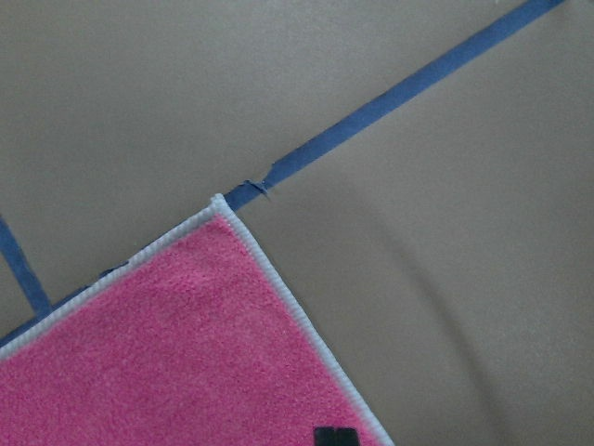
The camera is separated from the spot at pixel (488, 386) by twenty centimetres.
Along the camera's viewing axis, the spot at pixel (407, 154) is twenty-one centimetres out.
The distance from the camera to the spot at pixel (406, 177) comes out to twenty-one centimetres.
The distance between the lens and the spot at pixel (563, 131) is twenty-one centimetres.
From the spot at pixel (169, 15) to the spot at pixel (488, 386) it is twenty-five centimetres.
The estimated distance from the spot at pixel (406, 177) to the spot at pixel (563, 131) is eight centimetres.
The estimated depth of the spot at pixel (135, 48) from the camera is twenty-three centimetres.
